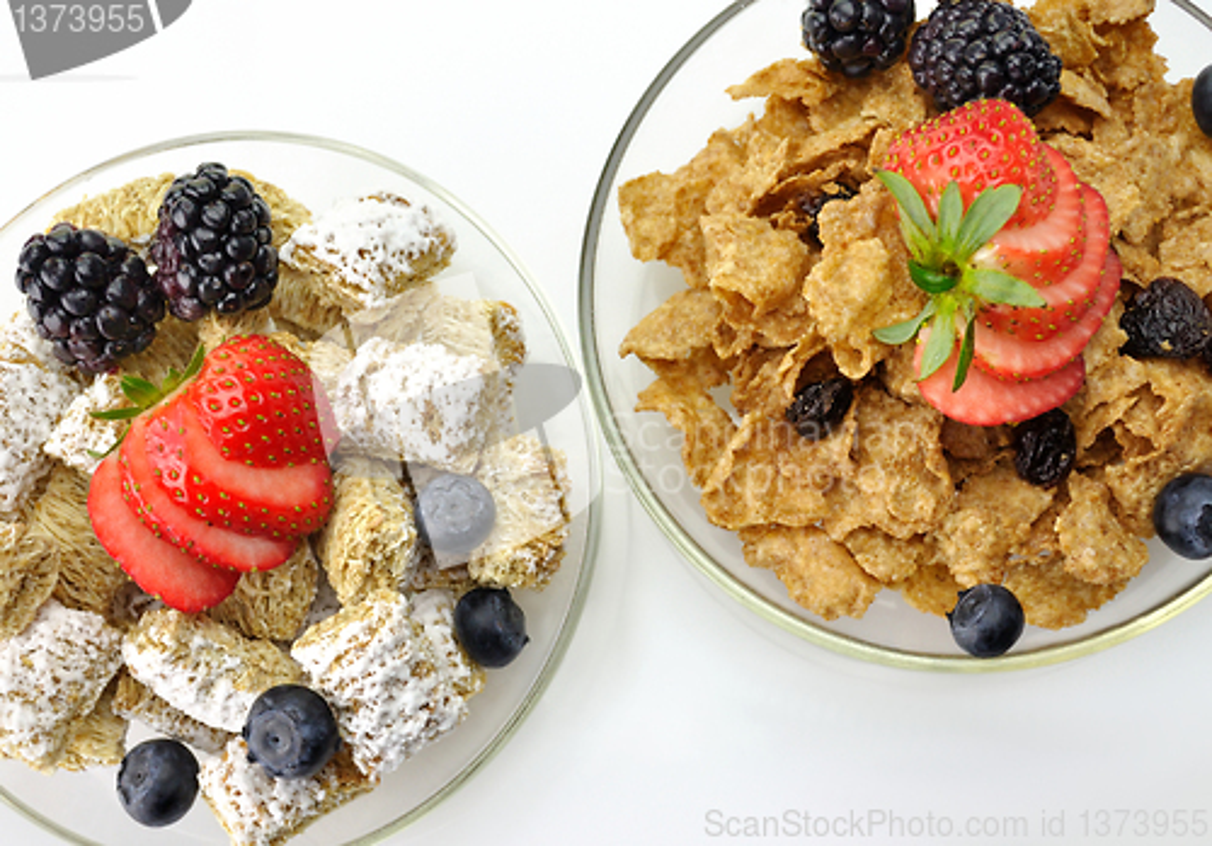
The blueberry near (292, 730) has a depth from the camera of 22 cm.
A string stretched from the sliced strawberry near (233, 481) to the spot at pixel (924, 27) would measure 13 cm.
In this image, the depth of the sliced strawberry near (233, 481) is roughly 23 cm.
In this image, the depth of the raisin near (1045, 449) is roughly 23 cm.
The straight-line distance between the blackberry near (214, 246) and the green strawberry stem near (953, 267) is 11 cm.
The z-distance from the camera to the spot at pixel (1019, 78) is 23 cm.
